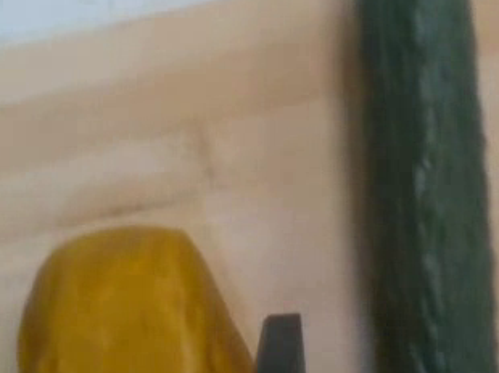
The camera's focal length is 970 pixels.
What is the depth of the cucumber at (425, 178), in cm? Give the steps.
Real size ≈ 3.7 cm
Edge pixels: (366, 183), (486, 174)
Apparent size = √((486 − 366)² + (183 − 174)²) = 120 px
Distance from the camera = focal length × real size ÷ apparent size = 970 × 3.7 ÷ 120 = 29.9 cm
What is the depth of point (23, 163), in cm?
33.3
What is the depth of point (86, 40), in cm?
34.5
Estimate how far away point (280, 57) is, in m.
0.338
